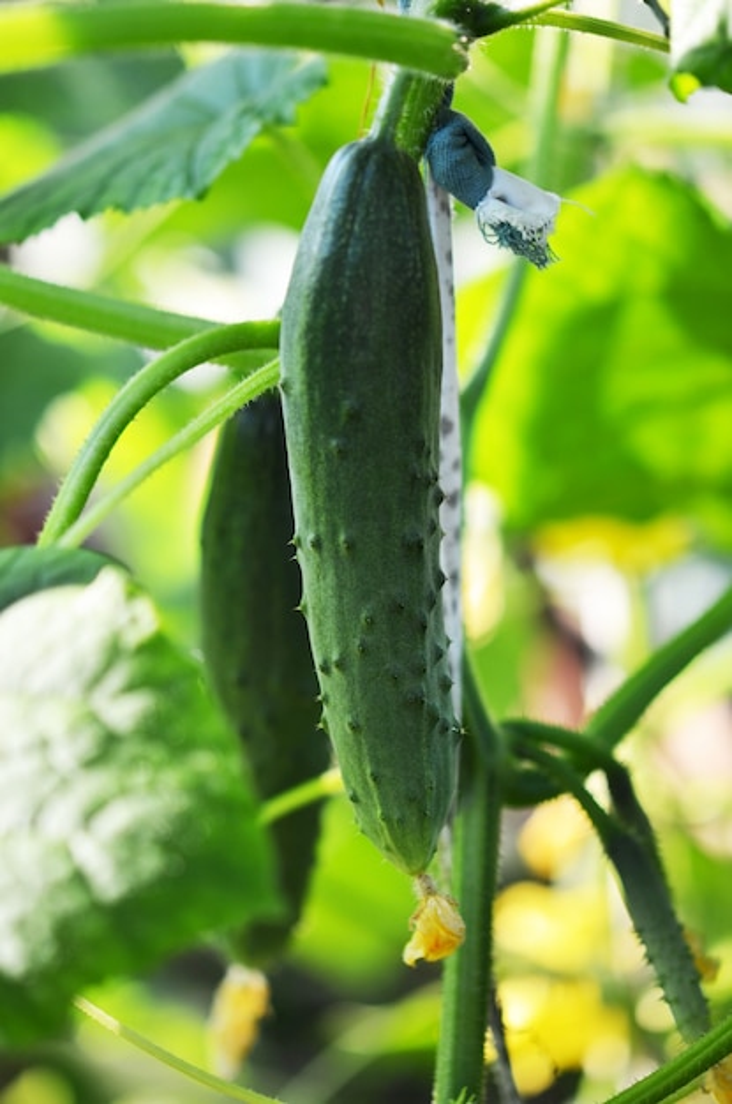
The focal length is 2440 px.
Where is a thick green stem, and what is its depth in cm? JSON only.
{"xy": [473, 912], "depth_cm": 48.8}
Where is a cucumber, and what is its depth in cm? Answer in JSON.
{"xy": [371, 492], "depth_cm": 42.3}
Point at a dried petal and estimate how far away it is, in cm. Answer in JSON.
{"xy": [237, 1018], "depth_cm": 59.9}
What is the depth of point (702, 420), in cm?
77.7
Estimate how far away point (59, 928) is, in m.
0.358
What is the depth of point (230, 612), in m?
0.540
